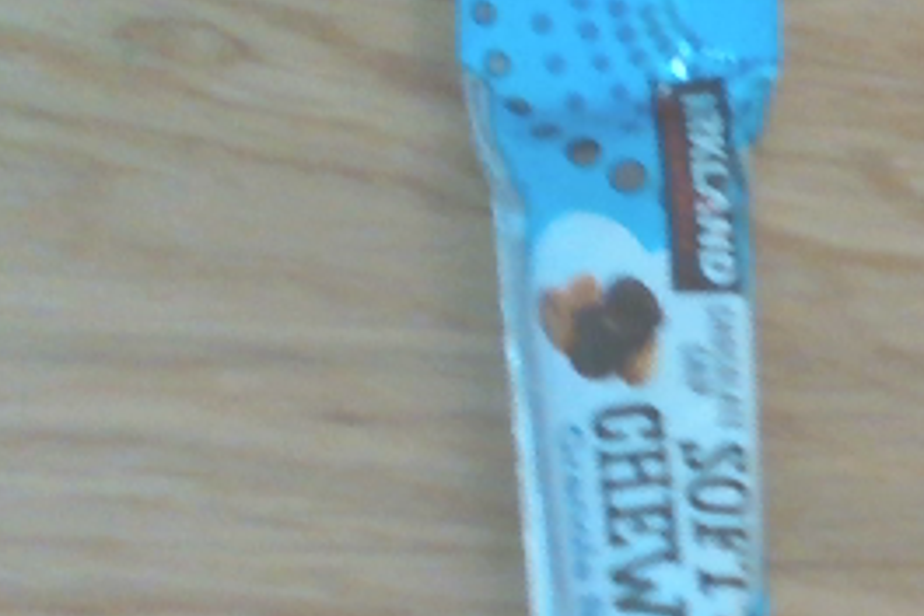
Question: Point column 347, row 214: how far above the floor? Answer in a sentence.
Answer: Its height is 0.0 cm.

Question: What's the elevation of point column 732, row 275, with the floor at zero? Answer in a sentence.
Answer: It's 1.7 cm up.

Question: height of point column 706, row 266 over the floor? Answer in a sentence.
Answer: Its height is 1.8 cm.

